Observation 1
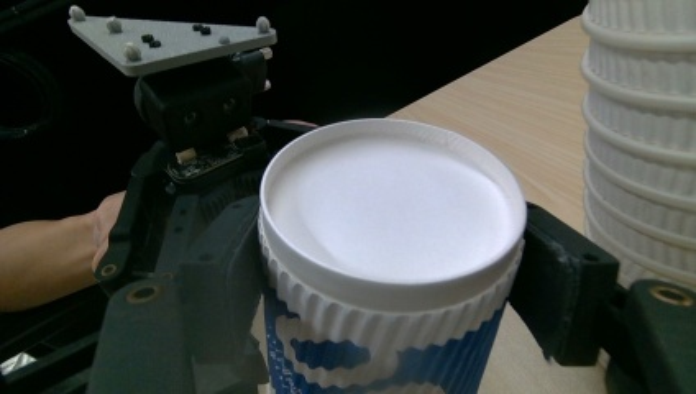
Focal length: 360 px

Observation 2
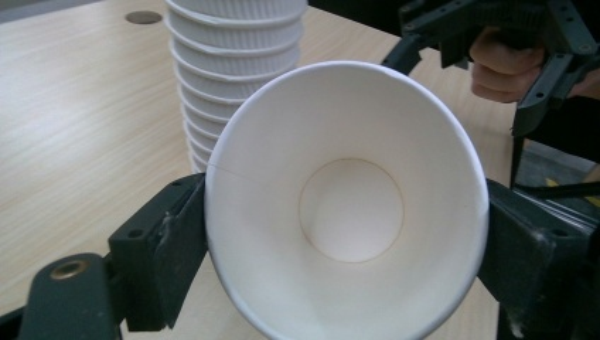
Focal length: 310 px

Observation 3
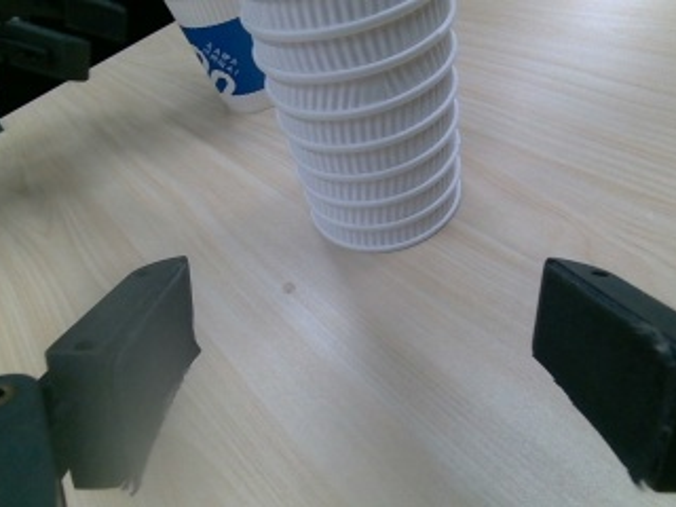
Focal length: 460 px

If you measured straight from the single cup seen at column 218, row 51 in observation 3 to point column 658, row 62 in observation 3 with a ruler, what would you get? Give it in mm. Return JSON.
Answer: {"result_mm": 265}
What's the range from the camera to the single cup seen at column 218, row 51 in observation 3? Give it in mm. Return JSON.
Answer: {"result_mm": 298}
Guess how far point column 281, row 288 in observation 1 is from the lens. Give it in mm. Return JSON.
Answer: {"result_mm": 67}
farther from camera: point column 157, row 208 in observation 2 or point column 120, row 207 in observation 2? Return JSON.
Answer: {"result": "point column 120, row 207 in observation 2"}
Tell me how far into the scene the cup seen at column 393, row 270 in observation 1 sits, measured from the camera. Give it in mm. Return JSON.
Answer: {"result_mm": 61}
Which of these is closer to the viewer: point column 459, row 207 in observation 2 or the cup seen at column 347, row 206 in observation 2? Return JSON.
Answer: {"result": "point column 459, row 207 in observation 2"}
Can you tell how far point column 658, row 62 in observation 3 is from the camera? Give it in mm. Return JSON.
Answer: {"result_mm": 269}
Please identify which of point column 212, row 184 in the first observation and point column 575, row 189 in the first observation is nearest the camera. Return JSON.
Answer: {"result": "point column 212, row 184 in the first observation"}
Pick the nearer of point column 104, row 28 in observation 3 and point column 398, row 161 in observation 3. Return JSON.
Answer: {"result": "point column 398, row 161 in observation 3"}
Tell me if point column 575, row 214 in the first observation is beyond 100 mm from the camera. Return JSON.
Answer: {"result": true}
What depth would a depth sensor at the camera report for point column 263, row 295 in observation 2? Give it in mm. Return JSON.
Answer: {"result_mm": 86}
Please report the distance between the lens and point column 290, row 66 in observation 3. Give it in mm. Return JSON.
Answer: {"result_mm": 159}
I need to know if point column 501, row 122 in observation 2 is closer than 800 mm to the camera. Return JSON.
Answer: {"result": true}
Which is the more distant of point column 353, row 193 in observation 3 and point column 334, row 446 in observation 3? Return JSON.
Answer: {"result": "point column 353, row 193 in observation 3"}
